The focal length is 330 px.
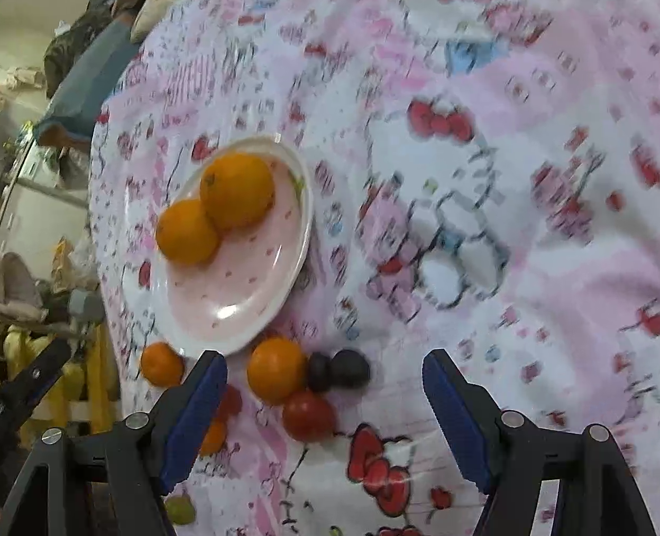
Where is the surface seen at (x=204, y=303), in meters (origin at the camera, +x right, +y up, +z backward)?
(-0.114, -0.032, -0.280)

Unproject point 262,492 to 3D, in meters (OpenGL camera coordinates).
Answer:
(-0.048, -0.161, -0.190)

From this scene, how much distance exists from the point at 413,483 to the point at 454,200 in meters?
0.152

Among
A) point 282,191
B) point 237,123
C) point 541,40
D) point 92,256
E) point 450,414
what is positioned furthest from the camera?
point 92,256

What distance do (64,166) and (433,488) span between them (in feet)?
3.225

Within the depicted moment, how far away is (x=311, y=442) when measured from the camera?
0.174 m

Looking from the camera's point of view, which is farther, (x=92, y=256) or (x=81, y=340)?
(x=92, y=256)

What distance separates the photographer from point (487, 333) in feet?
0.497

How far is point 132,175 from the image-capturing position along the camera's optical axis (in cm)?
39.5

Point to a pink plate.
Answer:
[231, 299]

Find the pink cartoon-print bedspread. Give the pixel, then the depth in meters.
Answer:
(523,183), 0.155 meters

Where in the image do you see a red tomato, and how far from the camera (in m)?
(309,414), 0.169 m

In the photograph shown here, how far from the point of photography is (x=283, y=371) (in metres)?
0.183

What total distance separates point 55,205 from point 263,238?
2.729 meters

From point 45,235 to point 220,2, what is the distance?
7.893 ft

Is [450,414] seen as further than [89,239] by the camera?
No

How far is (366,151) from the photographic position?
207 millimetres

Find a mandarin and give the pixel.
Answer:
(276, 369)

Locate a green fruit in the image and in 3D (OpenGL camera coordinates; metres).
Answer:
(180,509), at (-0.130, -0.212, -0.206)

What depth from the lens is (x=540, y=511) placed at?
0.333 feet

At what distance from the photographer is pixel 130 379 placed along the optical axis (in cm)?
30.1

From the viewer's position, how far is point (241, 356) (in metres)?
0.238
